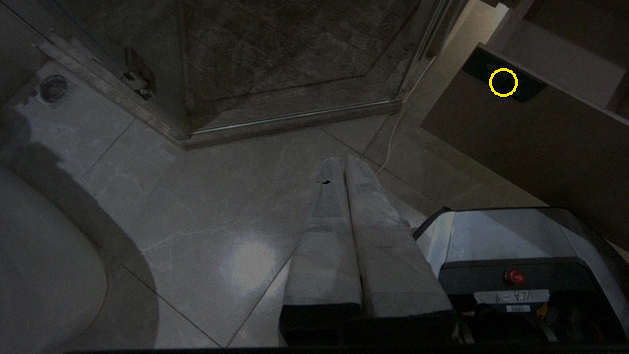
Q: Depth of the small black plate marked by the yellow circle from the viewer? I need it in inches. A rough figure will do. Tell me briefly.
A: 16 inches, roughly.
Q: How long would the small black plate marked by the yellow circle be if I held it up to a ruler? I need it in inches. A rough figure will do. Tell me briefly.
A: Best guess, 4 inches.
